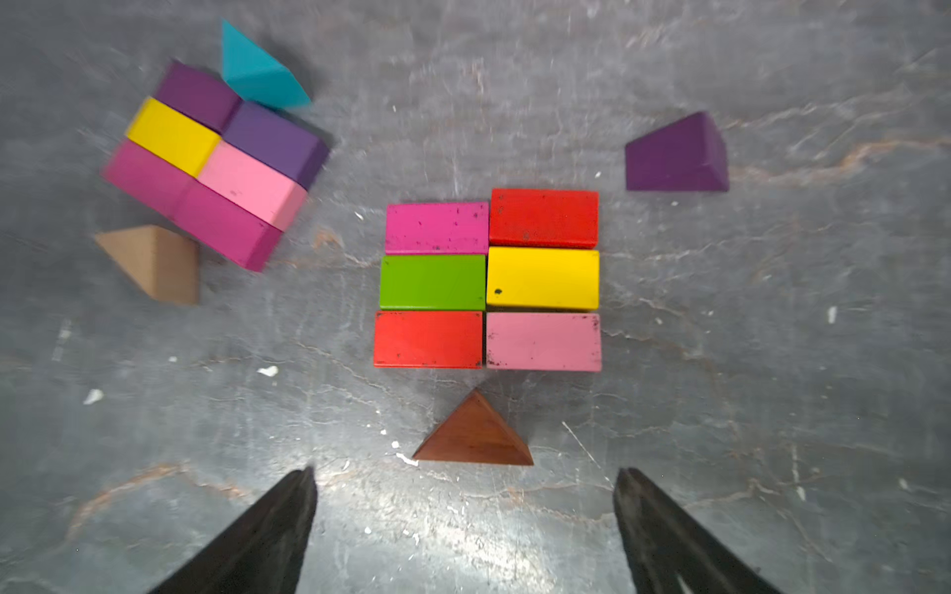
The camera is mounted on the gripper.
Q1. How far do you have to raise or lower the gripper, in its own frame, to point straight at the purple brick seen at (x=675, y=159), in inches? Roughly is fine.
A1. It's 3 inches up in the gripper's frame.

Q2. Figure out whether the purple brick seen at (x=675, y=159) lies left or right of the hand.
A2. Right, no doubt.

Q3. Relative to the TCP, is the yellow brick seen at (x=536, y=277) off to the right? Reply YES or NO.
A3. YES.

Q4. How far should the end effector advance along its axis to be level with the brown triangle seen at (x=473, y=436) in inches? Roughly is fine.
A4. 2 inches ahead.

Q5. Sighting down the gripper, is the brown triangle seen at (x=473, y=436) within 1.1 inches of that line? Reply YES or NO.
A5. NO.

